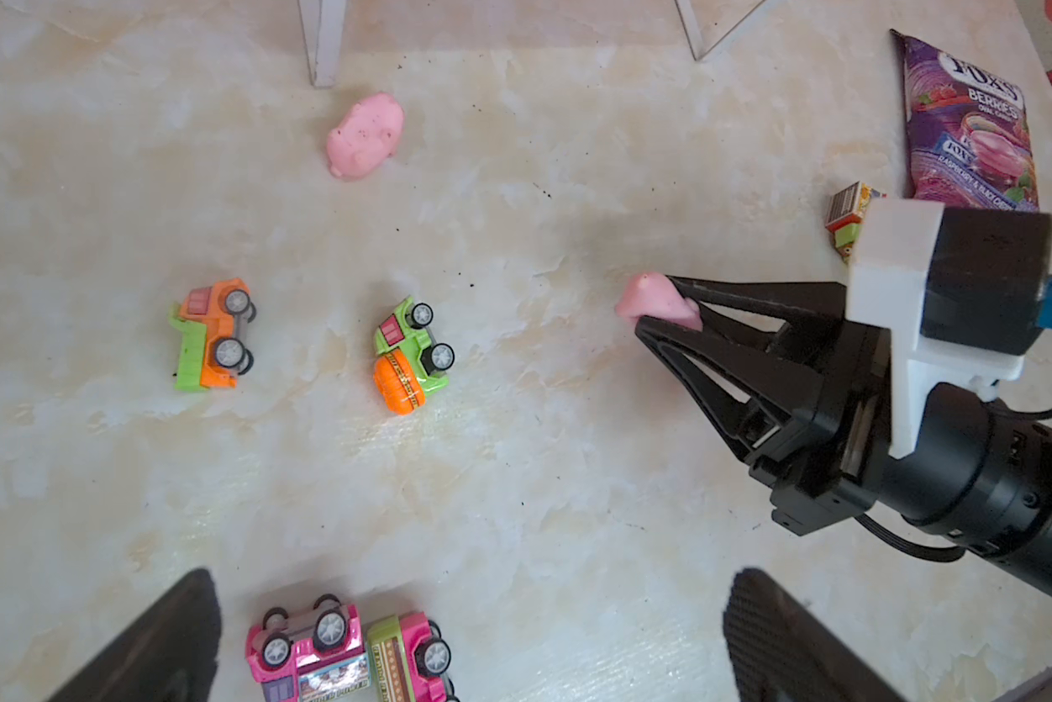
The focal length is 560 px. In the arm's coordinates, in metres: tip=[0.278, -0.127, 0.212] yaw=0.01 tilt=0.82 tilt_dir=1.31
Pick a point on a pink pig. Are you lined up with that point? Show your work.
Pink pig: pixel (363, 141)
Where the gripper would land if it went straight down: (359, 512)
Offset right in the image ≈ -0.010 m
Offset up in the image ≈ 0.175 m
Image right, in the arm's axes = (cos(yaw), sin(yaw)) = (cos(0.01), sin(0.01)) = (1.000, 0.010)
Image up, in the arm's axes = (-sin(yaw), cos(yaw)) = (-0.010, 1.000)
Move = offset right · image right + offset up · image up = -0.010 · (1.000, 0.010) + 0.175 · (-0.010, 1.000) = (-0.012, 0.175) m
New position = tip + move = (0.278, -0.127) + (-0.012, 0.175) = (0.266, 0.048) m
Distance to move = √((-0.012)² + 0.175²) = 0.175 m
Lined up (within 0.02 m)? 0.175 ≥ 0.02, so no
